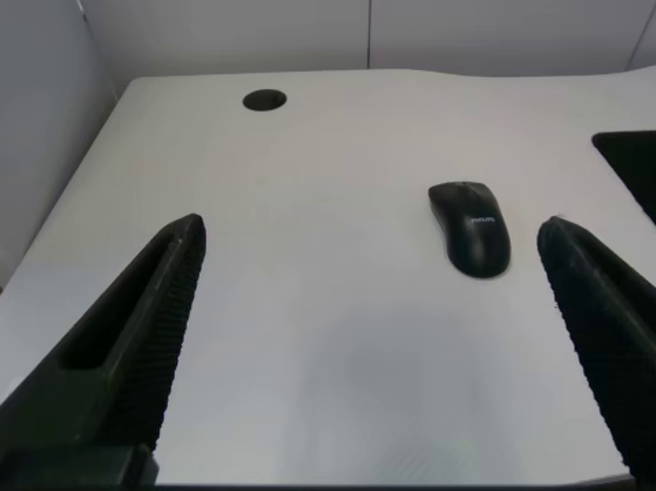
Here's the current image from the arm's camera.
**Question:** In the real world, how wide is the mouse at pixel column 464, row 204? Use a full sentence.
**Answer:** The physical width of the mouse at pixel column 464, row 204 comes out to 51 mm.

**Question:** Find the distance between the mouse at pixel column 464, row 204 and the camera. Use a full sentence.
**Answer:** Relative to the camera, the mouse at pixel column 464, row 204 sits at a depth of 399 mm.

